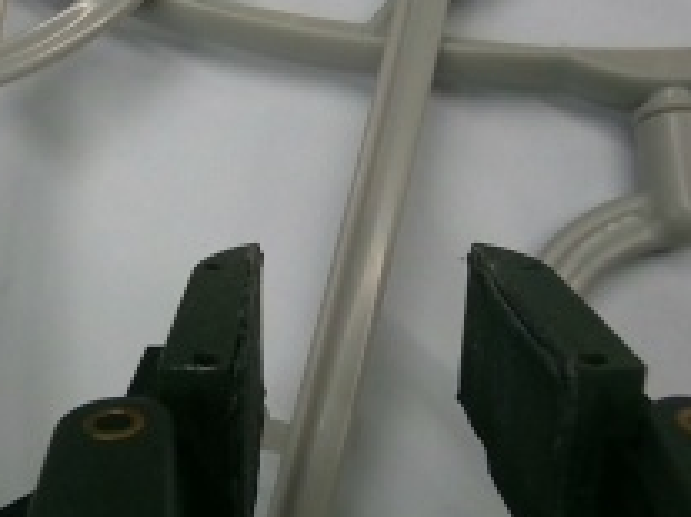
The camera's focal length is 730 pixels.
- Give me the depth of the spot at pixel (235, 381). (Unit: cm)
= 7.4
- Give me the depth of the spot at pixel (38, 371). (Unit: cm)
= 14.6
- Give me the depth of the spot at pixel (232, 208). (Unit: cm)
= 15.4
